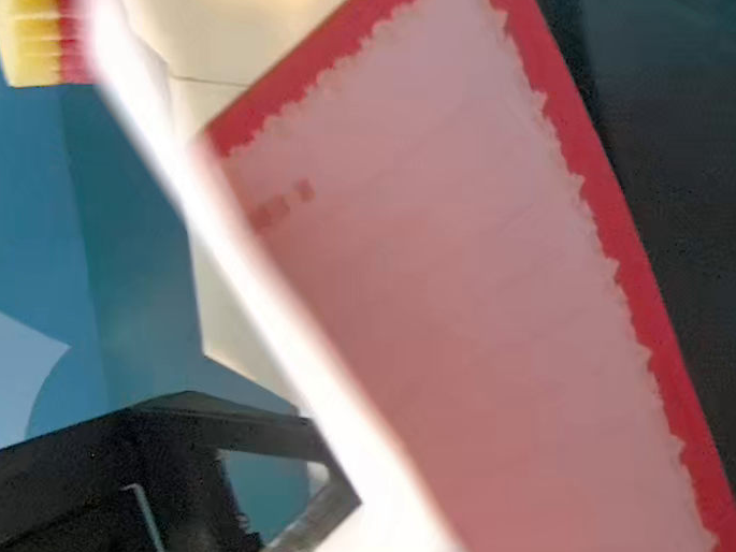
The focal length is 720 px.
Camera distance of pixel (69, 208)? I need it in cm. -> About 61.5 centimetres
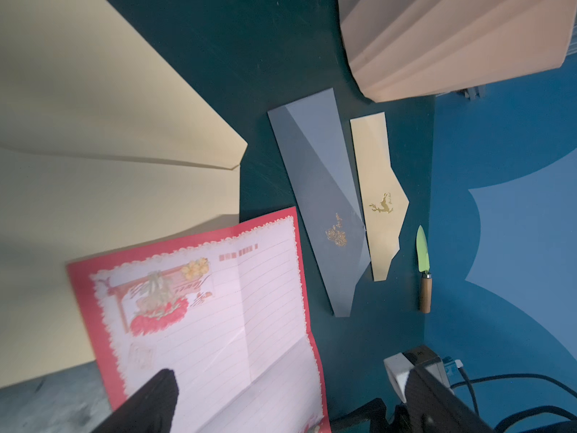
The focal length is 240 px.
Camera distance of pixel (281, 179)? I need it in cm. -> About 21.4 centimetres
